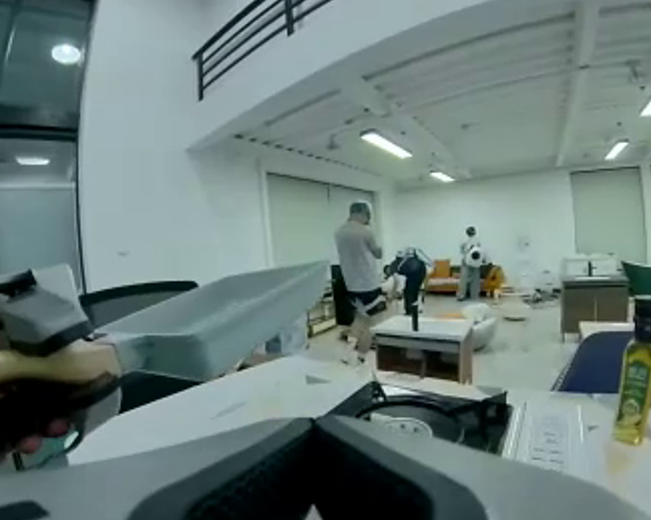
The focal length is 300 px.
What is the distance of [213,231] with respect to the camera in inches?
140.33

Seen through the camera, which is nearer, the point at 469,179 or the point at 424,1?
the point at 424,1

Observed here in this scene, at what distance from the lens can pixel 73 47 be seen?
2390mm

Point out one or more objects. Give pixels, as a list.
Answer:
- pan (213, 310)

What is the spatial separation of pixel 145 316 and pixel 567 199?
6.759m

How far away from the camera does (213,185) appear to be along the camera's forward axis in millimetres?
3561

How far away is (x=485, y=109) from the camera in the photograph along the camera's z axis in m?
3.166

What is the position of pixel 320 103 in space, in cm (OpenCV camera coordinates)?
(-4.7, -168.0, 306.2)

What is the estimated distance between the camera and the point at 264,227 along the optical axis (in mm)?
4159

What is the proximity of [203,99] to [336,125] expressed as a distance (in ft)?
5.359

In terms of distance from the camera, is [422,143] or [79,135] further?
[422,143]

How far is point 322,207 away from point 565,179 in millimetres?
4692

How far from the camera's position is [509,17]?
154.5cm

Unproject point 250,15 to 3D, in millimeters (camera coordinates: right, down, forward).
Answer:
(-776, -2606, 2685)

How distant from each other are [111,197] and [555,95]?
476.1cm

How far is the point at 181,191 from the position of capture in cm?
322.9

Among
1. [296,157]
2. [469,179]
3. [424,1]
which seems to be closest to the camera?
[424,1]

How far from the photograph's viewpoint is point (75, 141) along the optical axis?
99.60 inches
